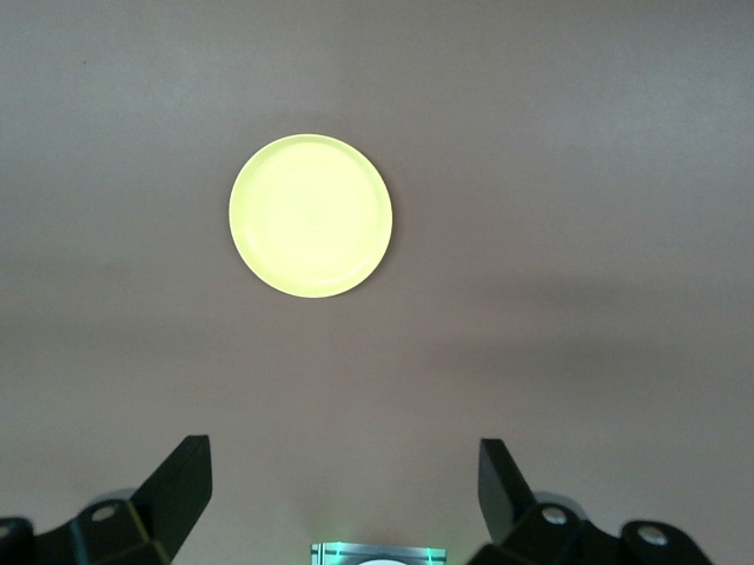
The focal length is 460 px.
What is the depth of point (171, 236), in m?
0.544
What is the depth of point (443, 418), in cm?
59.1
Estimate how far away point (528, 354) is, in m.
0.569
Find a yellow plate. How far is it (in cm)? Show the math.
Position in the image: (310, 214)
Edges: (252, 157), (369, 274)
Apparent size = √((369 - 252)² + (274 - 157)²) = 165 px
Real size ≈ 18.7 cm
Depth = focal length · real size / apparent size = 460 · 18.7 / 165 = 52.1 cm
